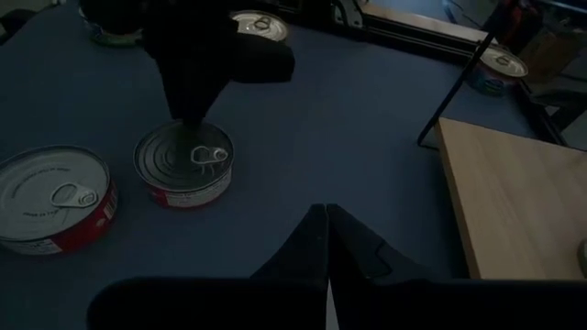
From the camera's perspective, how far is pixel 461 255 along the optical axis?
0.290 m

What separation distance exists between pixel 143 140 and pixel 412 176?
0.283m

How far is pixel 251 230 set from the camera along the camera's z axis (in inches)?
10.48

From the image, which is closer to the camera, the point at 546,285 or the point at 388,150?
the point at 546,285

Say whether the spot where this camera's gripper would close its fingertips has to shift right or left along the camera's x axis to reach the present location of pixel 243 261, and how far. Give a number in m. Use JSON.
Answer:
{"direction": "left", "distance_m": 0.053}

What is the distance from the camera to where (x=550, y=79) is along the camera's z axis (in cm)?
231.7

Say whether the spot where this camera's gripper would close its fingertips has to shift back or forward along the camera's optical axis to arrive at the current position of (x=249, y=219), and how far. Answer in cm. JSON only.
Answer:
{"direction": "forward", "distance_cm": 16.3}

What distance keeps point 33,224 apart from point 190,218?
10.6cm

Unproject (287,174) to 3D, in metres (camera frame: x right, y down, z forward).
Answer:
(-0.008, 0.008, 0.313)

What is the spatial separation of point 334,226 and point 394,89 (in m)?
0.419

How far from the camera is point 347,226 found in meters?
0.085

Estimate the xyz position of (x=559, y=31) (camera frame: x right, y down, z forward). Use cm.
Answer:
(187.9, -96.0, 211.4)

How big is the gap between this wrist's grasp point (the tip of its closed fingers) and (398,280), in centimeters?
5.3

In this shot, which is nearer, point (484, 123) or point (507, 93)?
point (484, 123)

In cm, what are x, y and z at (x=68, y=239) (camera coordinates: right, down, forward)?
(-16.4, 5.3, 21.4)

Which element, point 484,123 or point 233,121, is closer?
point 233,121

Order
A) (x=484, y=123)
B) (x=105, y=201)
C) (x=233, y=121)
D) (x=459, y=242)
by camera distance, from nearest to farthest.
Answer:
(x=105, y=201)
(x=459, y=242)
(x=233, y=121)
(x=484, y=123)

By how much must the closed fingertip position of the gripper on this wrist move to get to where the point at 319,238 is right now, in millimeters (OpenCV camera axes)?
(-4, 0, -33)

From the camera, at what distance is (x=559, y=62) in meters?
2.215

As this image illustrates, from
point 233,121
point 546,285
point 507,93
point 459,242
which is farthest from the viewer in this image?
point 507,93

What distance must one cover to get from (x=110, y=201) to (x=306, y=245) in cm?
22.4

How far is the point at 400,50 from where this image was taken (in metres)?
0.541

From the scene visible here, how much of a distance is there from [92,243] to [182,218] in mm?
69

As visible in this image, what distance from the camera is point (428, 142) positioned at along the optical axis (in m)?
0.383

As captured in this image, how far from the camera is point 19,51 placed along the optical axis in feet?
1.170

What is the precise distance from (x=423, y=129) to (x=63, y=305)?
0.383 meters

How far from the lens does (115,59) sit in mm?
381
